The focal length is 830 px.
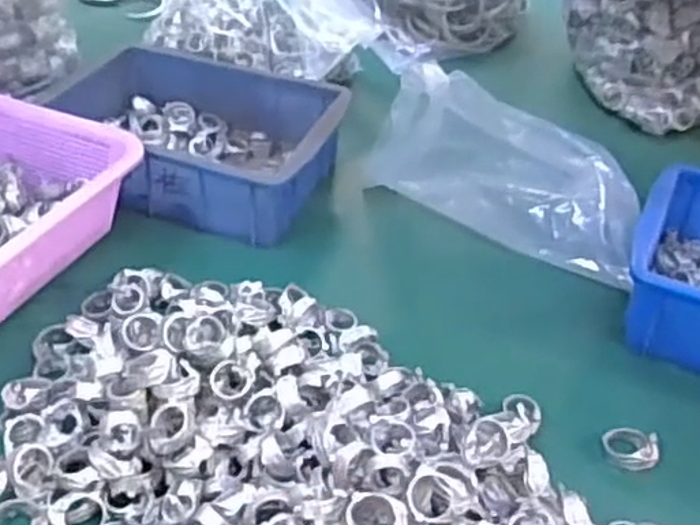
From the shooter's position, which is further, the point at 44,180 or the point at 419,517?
the point at 44,180

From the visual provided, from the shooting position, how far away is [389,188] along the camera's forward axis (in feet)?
2.493

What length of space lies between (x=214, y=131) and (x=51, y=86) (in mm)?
162

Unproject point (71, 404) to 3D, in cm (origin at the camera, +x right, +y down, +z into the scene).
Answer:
(-16.9, 8.5, 51.5)

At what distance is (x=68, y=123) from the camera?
664 mm

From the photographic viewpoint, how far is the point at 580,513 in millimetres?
449

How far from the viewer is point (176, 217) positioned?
27.50 inches

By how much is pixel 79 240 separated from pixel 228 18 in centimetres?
30.5

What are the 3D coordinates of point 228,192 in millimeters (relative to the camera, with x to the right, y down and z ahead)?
(-96, -56, 661)

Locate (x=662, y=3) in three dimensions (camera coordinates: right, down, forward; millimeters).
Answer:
(320, -266, 831)

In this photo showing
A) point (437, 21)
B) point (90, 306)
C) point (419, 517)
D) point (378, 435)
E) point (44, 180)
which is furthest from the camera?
point (437, 21)

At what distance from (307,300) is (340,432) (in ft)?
0.471

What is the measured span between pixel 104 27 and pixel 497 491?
0.782 m

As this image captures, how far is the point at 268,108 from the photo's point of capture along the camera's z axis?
2.601 feet

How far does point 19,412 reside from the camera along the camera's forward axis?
50.9 centimetres

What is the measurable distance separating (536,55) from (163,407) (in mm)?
704

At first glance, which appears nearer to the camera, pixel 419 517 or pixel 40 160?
pixel 419 517

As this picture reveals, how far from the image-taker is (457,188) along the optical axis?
726 millimetres

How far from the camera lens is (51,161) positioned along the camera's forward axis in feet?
2.210

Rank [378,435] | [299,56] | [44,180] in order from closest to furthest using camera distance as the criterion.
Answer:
[378,435]
[44,180]
[299,56]

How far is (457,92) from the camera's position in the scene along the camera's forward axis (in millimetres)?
627

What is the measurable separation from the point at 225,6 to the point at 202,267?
0.302 meters

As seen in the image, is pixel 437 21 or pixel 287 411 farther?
pixel 437 21
